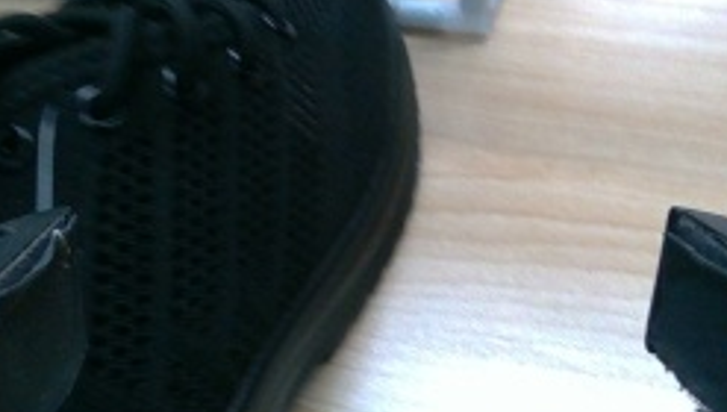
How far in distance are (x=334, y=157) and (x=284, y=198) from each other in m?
0.021

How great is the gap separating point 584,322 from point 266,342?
0.085 m

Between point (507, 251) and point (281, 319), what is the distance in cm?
7.1

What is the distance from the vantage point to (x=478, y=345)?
0.578 ft

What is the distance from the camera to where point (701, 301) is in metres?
0.087

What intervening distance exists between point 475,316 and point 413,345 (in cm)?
1.9

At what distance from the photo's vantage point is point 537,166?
0.207 m

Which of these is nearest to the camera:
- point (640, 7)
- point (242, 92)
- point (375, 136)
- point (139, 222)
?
point (139, 222)

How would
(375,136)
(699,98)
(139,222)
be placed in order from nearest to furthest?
(139,222), (375,136), (699,98)

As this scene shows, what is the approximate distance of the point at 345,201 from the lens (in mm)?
180

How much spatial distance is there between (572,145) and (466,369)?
8.2 centimetres

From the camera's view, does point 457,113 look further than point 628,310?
Yes

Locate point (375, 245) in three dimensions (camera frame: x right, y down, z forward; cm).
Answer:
(0.3, 1.1, 18.7)

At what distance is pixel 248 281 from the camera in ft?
0.522

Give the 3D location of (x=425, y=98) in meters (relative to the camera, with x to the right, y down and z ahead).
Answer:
(0.021, -0.038, 0.229)

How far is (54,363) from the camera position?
0.268 ft

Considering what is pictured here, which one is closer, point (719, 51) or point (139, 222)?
point (139, 222)

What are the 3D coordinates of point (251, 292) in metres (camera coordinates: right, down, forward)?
(-0.028, 0.022, 0.159)

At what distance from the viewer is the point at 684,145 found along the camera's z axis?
204 millimetres

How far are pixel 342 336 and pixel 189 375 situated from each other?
0.163 ft

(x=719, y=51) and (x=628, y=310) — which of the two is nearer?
(x=628, y=310)

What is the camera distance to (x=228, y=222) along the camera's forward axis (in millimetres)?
158

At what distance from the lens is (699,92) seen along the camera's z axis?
0.215 m
